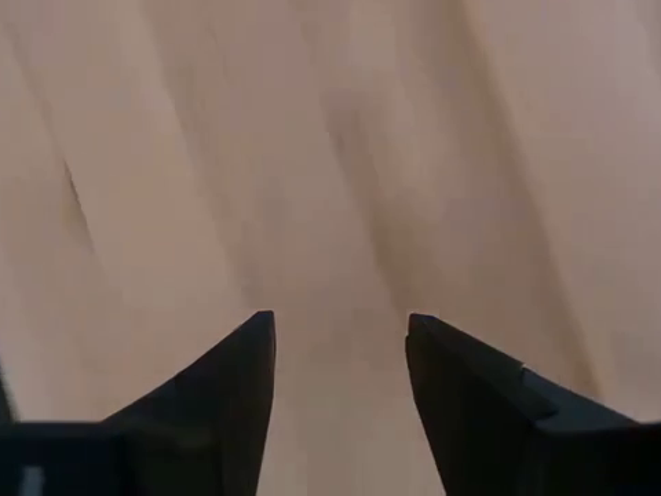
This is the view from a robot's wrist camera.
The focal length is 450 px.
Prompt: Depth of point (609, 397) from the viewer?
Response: 13.3 cm

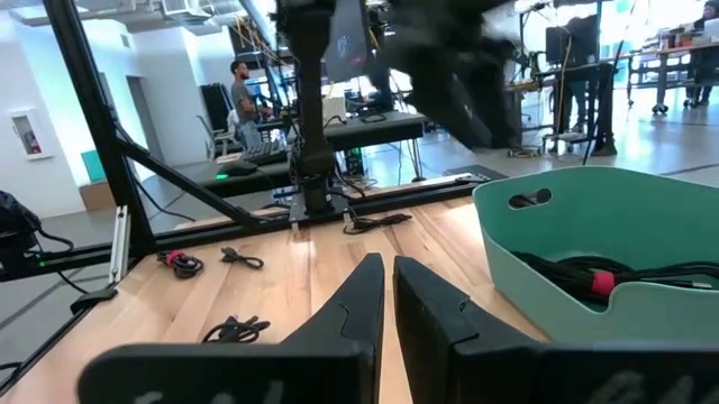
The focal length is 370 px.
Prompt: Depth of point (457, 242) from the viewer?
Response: 59.4 cm

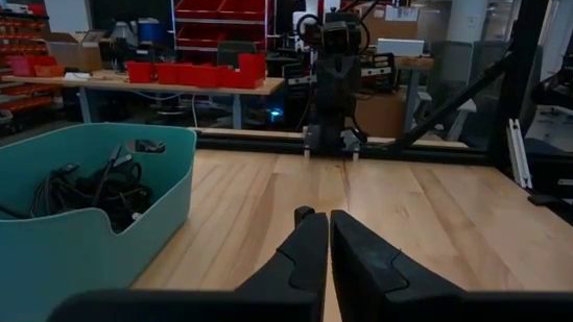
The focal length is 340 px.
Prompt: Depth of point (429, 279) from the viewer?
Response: 6.2 cm

